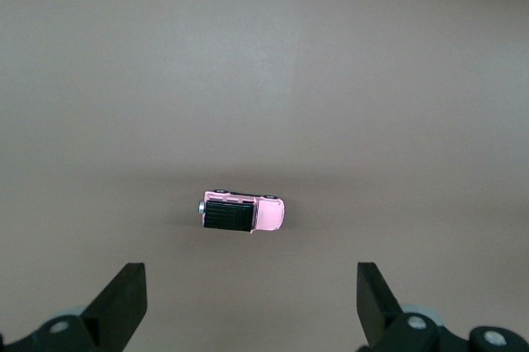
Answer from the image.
Give me the range from the camera to the pink jeep toy. Use millimeters.
530 mm

which way to nudge the arm for the pink jeep toy, left or right
Left

